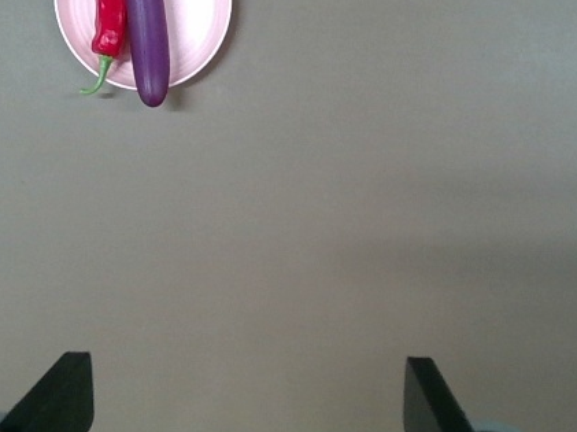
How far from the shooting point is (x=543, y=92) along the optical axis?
607 mm

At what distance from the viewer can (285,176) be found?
0.633m

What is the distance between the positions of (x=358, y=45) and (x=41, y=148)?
39.5 centimetres

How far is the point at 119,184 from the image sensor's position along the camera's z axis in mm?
638

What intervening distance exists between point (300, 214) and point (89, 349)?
32.2cm

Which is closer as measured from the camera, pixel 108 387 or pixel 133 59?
pixel 133 59

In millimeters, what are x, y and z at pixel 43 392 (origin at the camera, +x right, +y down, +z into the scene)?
(-58, 41, 126)

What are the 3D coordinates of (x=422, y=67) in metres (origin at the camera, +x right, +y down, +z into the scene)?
(0.154, -0.171, 0.603)

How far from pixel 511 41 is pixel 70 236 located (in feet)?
1.878

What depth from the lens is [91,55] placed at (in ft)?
1.936

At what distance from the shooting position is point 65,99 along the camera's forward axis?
0.617 meters

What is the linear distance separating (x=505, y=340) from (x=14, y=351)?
0.624 m

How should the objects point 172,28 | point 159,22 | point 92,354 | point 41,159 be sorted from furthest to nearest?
1. point 92,354
2. point 41,159
3. point 172,28
4. point 159,22

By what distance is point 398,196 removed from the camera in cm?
63.6

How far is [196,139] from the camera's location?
2.051 feet

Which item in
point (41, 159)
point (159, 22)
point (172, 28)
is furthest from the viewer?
point (41, 159)

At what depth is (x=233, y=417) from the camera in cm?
70.1

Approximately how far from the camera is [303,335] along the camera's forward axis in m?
0.675

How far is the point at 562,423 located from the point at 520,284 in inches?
7.77

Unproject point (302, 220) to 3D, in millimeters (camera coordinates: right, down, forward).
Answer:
(16, 4, 644)

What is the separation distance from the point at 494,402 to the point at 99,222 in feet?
1.792

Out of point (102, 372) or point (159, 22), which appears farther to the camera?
point (102, 372)

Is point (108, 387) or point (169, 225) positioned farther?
point (108, 387)
